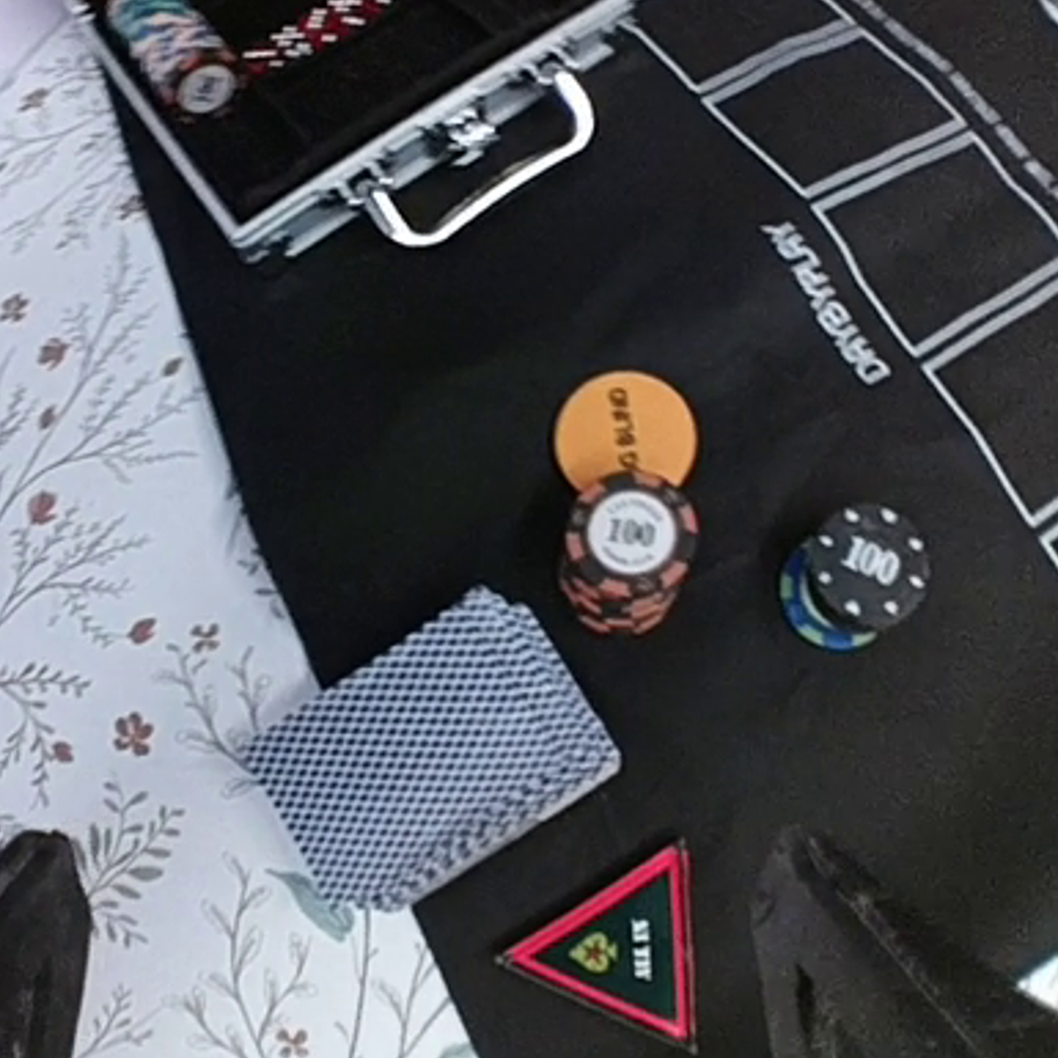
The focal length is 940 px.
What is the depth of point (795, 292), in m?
0.33
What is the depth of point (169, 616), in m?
0.33
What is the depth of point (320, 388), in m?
0.35
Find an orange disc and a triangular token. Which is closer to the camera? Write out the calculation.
Orange disc: at (625, 419), depth ~ 32.1 cm
Triangular token: at (619, 954), depth ~ 25.0 cm
Comparison: 25.0 < 32.1
Closer: triangular token
